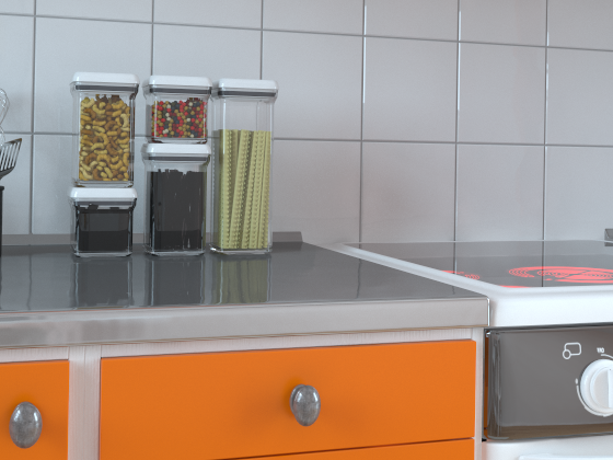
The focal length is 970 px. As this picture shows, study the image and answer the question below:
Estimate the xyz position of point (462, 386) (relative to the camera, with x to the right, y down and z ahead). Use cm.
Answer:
(17, 17, 105)

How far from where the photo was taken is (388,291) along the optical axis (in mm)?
1075

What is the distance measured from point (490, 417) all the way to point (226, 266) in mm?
407

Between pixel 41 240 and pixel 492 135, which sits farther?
pixel 492 135

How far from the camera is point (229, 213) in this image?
1.43 metres

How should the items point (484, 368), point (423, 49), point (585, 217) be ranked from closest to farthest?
point (484, 368) → point (423, 49) → point (585, 217)

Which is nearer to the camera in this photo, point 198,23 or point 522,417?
point 522,417

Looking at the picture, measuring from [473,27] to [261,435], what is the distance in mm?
1030

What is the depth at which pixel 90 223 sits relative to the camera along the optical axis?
1.37 meters

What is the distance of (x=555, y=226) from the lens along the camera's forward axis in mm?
1850

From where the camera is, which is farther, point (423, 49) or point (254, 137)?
point (423, 49)

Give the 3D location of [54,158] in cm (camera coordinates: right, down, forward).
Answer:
(-40, -12, 155)

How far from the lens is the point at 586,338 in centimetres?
110

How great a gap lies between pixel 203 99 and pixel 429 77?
1.68 ft

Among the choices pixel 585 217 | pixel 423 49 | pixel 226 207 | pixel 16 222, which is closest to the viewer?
pixel 226 207

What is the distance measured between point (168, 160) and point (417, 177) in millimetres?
537

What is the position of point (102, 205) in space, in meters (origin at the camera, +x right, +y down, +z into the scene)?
(-0.29, -0.04, 1.37)

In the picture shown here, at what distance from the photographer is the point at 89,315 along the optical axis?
0.93 m

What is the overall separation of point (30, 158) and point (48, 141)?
0.04m

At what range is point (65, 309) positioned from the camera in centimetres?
93

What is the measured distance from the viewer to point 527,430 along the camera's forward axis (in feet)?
3.54

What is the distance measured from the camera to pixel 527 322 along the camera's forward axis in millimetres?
1075

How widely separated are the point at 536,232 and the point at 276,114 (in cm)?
56
